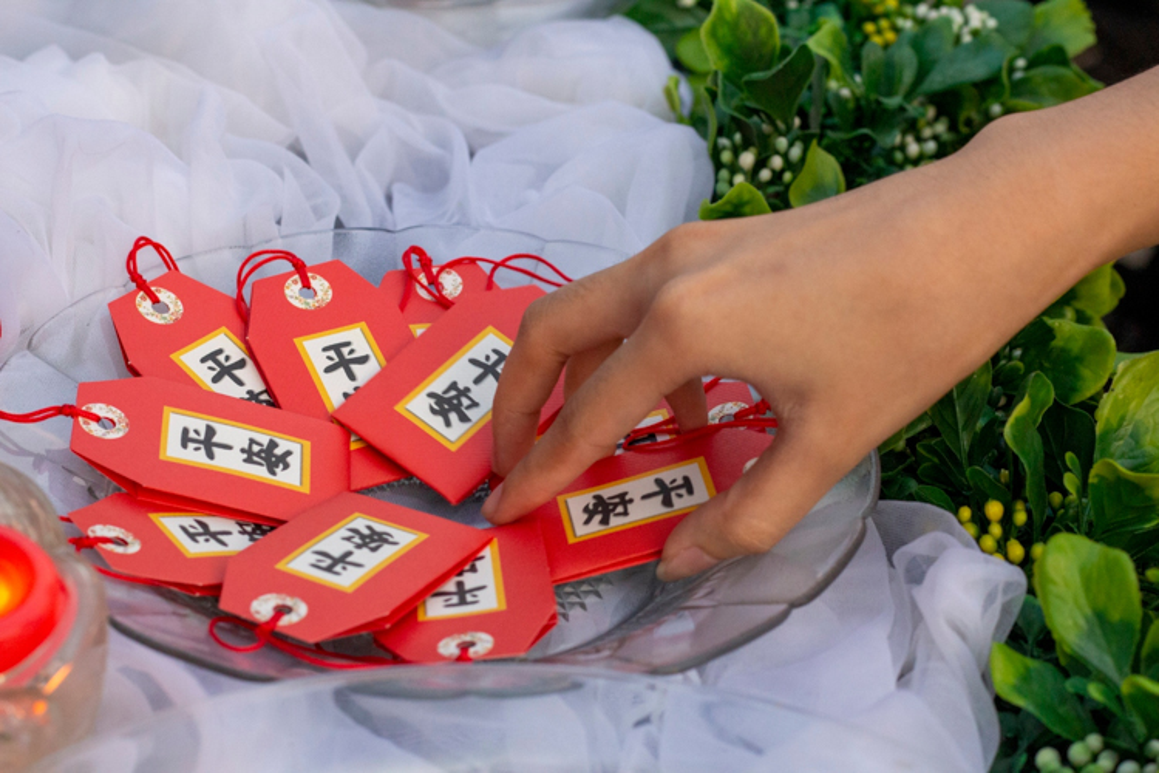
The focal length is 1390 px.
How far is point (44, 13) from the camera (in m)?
0.548
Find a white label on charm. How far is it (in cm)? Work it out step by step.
Location: (635, 500)
Edges: (564, 520), (711, 478)
Apparent span = √((711 - 564)² + (520 - 478)²) = 153 px
Physical span ≈ 4.5 cm
Depth = focal length × physical span / apparent span = 1390 × 4.5 / 153 = 40.9 cm
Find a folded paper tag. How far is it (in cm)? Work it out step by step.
Location: (210, 449)
Edges: (74, 421), (346, 476)
Apparent span = √((346 - 74)² + (476 - 421)²) = 278 px
Physical span ≈ 8.0 cm
Depth = focal length × physical span / apparent span = 1390 × 8.0 / 278 = 40.0 cm
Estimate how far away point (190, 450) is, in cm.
39.7
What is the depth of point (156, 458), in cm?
39.1
